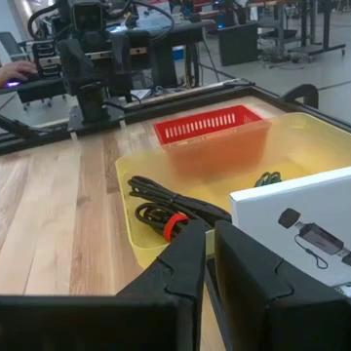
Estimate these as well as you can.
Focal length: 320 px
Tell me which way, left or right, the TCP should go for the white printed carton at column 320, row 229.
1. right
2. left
1.
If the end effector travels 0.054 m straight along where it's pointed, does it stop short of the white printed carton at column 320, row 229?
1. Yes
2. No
1.
